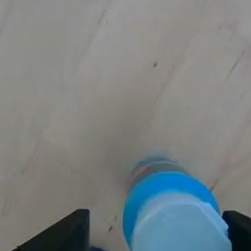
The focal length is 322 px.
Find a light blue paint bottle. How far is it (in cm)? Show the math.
Position in the image: (174, 238)
Edge pixels: (127, 244), (218, 211)
Apparent size = √((218 - 127)² + (244 - 211)²) = 97 px
True size ≈ 2.7 cm
Depth = focal length × true size / apparent size = 322 × 2.7 / 97 = 9.0 cm
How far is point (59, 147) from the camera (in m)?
0.18
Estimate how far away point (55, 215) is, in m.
0.19
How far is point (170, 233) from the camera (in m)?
0.09
